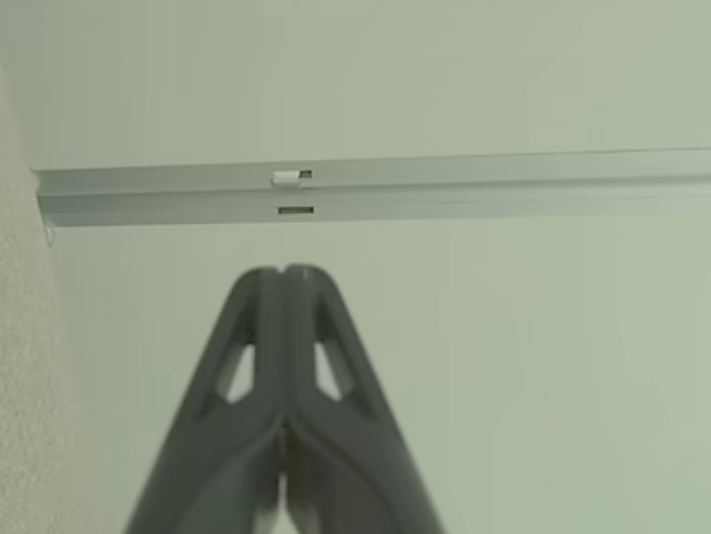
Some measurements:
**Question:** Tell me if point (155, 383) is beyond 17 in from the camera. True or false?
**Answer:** true

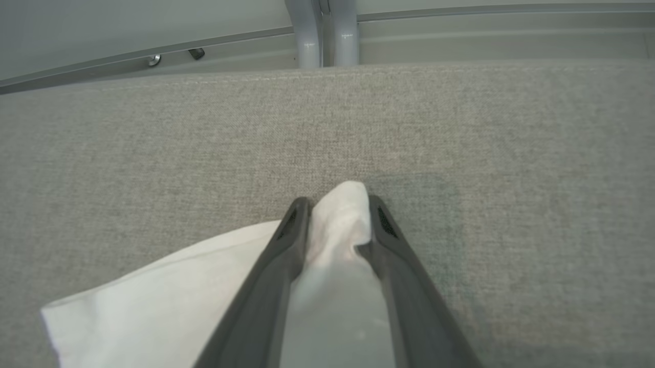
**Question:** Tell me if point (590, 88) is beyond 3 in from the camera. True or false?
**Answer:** true

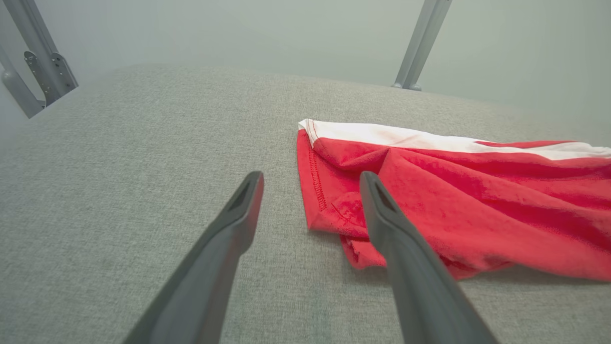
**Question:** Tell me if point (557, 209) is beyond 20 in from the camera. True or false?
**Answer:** false

